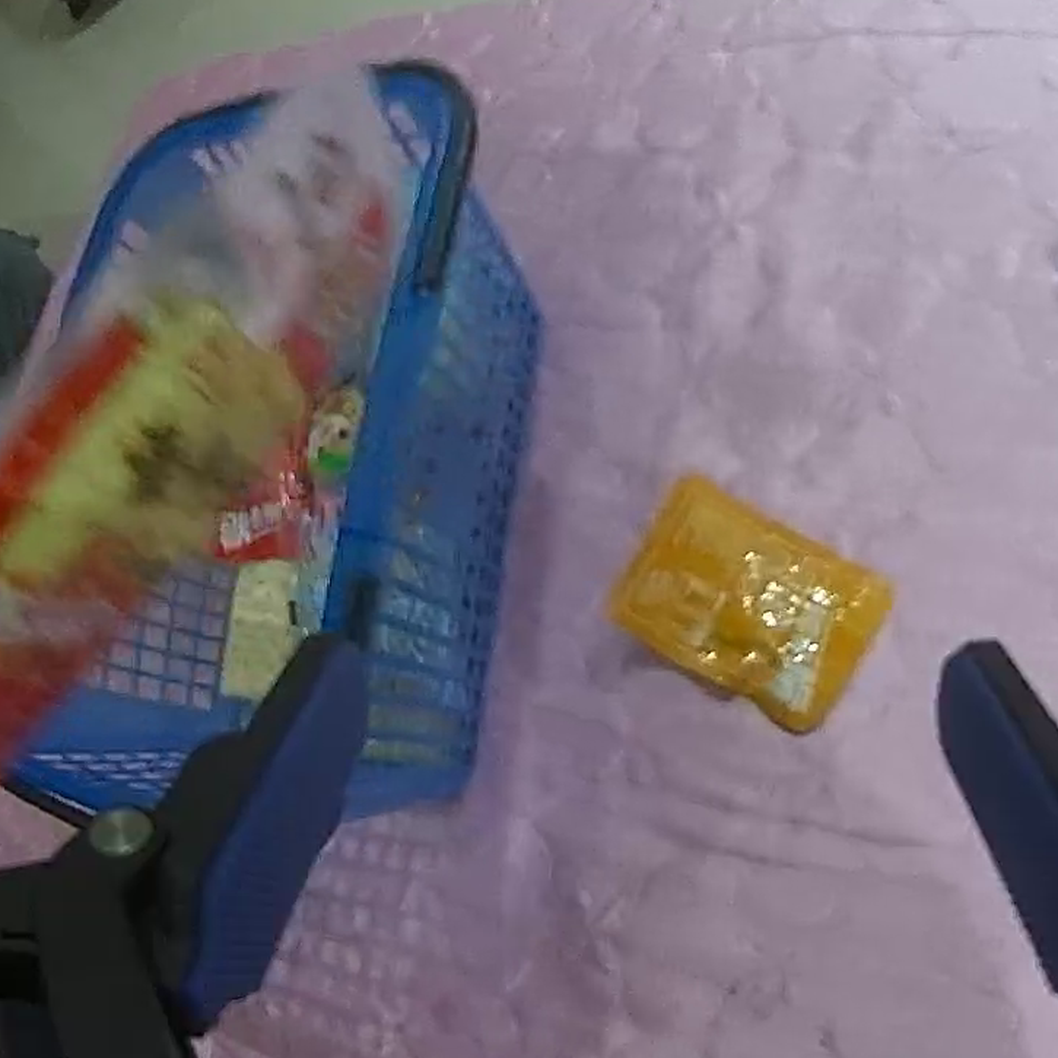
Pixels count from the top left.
To retreat from the yellow pack, should a gripper at the image's centre head left or right in the picture?
left
To drag the yellow pack toward the centre of the photo, which way should it be pulled, left or right?
left
